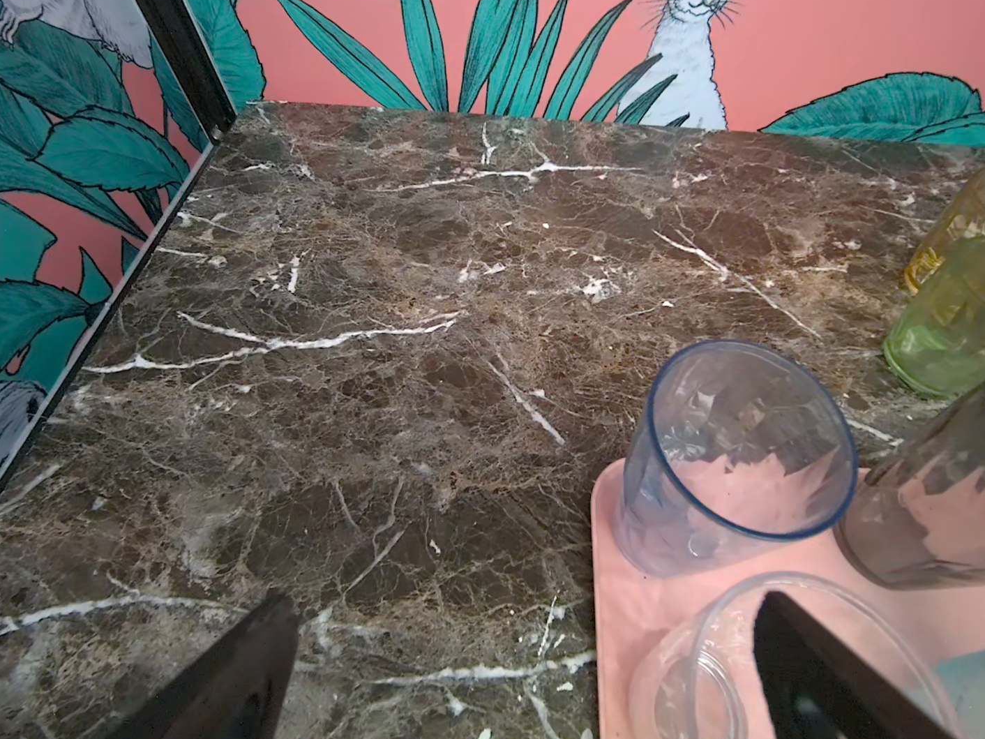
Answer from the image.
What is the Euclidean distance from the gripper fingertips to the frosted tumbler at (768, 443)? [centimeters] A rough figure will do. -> 18
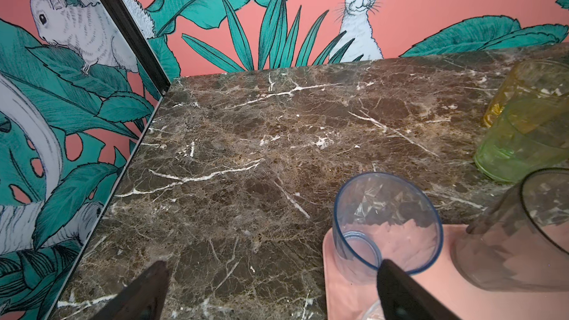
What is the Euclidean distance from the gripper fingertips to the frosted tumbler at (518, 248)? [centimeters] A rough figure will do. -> 23
